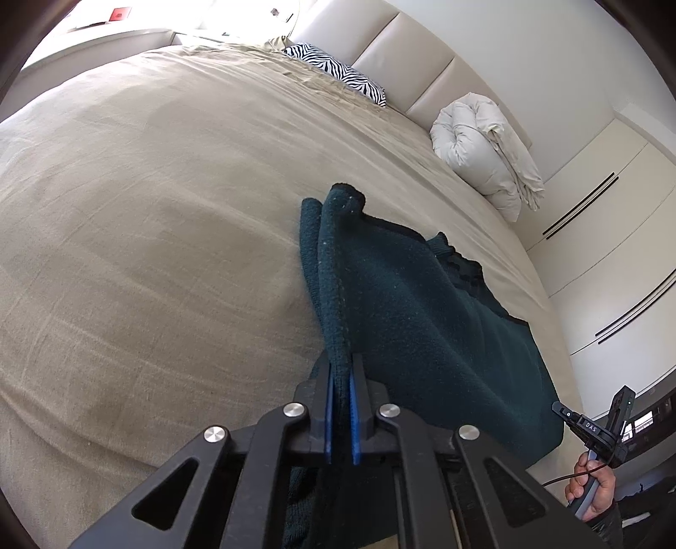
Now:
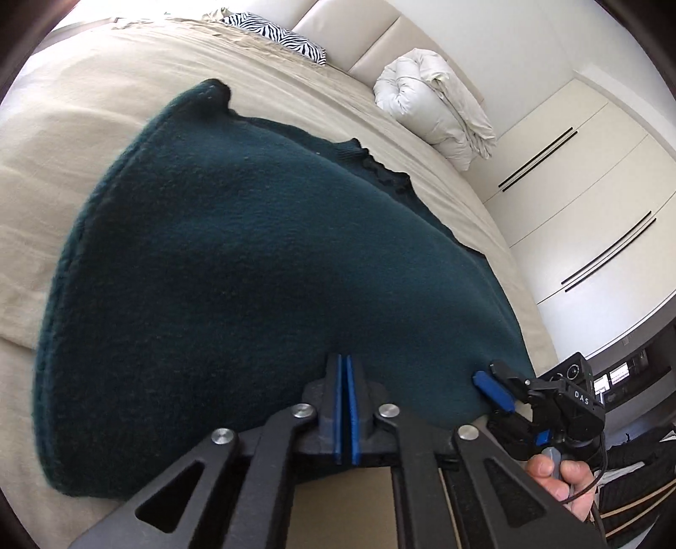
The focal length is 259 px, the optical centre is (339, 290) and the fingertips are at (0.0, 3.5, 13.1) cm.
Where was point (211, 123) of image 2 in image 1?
[354, 231]
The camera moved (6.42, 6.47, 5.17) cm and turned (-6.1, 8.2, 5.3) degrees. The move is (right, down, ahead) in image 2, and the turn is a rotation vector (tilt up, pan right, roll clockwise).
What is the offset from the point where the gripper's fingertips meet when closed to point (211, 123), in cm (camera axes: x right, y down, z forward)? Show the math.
Match in image 1: (354, 231)
Lens distortion: too large to triangulate
Estimated depth ≈ 14.1 cm
Right of the camera ≈ -9.2 cm
Down from the camera ≈ -12.1 cm
From the fingertips = (right, down, depth) - fingertips = (-9.2, -12.1, 14.1) - (0.0, 3.5, 13.1) = (-9.2, -15.6, 1.0) cm
Would closing now pinch that exact spot? no
